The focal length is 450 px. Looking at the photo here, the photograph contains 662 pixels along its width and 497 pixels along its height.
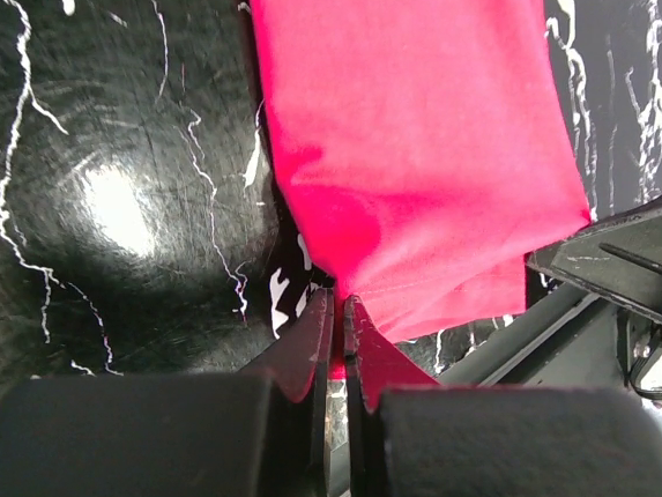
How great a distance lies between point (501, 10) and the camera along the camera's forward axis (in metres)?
0.198

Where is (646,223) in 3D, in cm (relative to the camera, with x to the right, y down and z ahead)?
(15.7, -1.2, 21.7)

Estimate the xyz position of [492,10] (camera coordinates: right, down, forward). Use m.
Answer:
(0.071, -0.105, 0.195)

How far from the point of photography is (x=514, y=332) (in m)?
0.280

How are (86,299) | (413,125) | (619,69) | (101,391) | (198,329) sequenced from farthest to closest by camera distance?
(619,69), (413,125), (198,329), (86,299), (101,391)

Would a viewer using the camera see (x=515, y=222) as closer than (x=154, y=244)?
No

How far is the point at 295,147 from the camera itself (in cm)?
15.7

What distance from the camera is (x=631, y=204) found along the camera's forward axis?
1.116 ft

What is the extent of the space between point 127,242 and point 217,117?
49 millimetres

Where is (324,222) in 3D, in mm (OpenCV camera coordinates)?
(-2, -9, 159)

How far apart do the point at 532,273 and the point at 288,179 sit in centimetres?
17.9

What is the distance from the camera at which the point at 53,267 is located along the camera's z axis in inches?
4.93

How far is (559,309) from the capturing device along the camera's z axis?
0.321 meters

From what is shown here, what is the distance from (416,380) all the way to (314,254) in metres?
0.084

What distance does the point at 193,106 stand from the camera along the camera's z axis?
0.143 metres

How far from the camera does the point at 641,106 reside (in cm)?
33.5

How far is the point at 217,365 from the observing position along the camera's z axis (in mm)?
156

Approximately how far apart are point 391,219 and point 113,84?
3.89 inches

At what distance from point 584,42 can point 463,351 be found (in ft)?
0.686

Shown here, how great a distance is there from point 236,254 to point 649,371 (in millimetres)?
385

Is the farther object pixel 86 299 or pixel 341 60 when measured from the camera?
pixel 341 60

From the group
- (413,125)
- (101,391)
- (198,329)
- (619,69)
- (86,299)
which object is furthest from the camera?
(619,69)

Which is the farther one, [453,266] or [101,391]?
[453,266]
